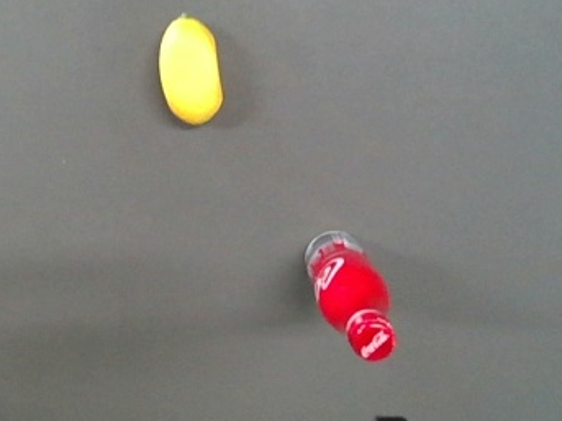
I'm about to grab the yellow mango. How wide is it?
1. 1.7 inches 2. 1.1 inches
1. 1.7 inches

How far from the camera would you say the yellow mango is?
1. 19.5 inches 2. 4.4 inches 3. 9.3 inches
1. 19.5 inches

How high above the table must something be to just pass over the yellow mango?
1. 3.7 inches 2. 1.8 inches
2. 1.8 inches

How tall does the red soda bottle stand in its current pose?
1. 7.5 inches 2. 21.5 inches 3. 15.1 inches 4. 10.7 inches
1. 7.5 inches

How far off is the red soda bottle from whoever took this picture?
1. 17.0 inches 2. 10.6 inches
1. 17.0 inches

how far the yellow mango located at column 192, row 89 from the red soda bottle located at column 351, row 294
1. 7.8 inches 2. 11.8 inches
1. 7.8 inches

